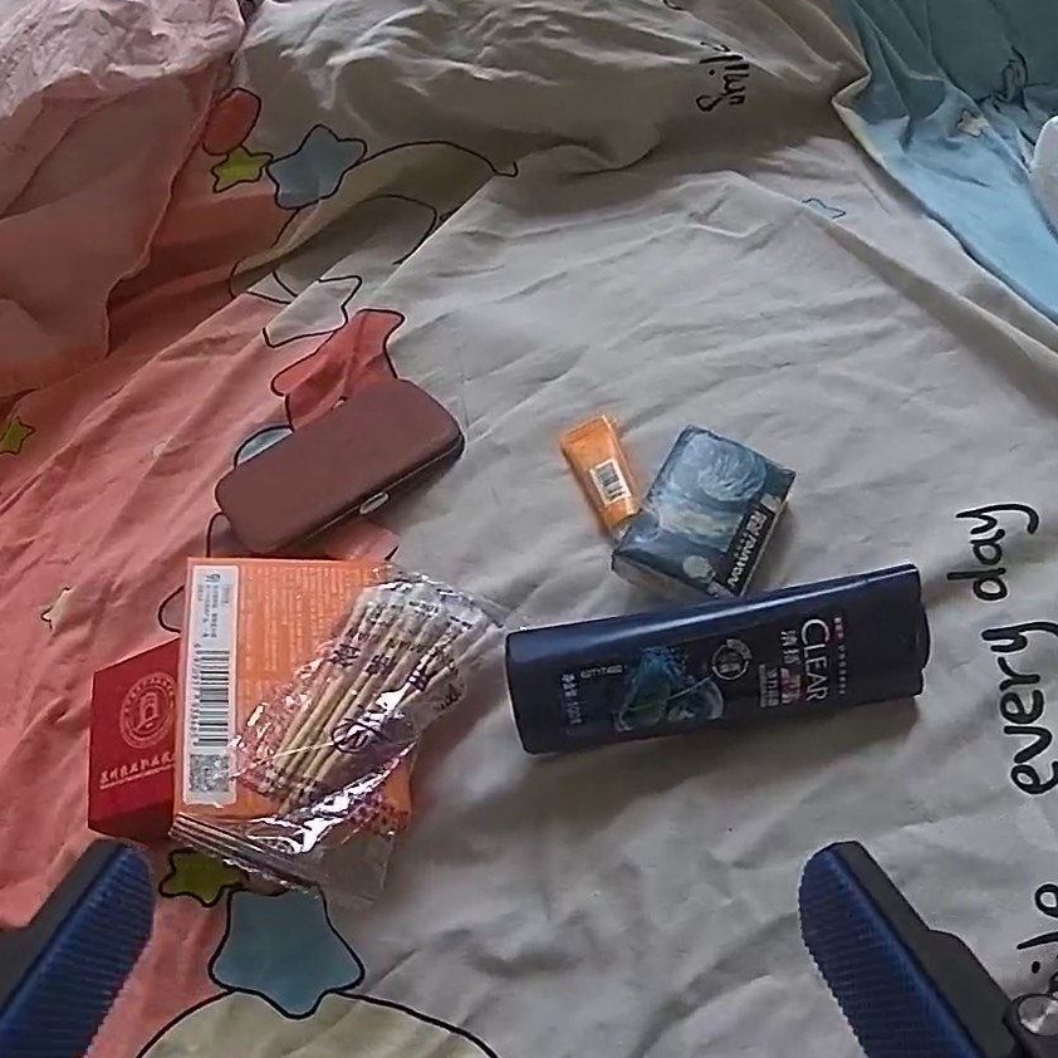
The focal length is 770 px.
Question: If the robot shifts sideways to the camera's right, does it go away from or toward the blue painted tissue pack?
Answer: Toward.

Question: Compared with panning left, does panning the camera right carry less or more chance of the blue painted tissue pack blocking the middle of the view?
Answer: More.

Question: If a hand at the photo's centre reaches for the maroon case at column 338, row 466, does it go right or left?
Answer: Left.

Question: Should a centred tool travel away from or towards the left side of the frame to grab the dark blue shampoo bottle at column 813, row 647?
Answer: Away from.

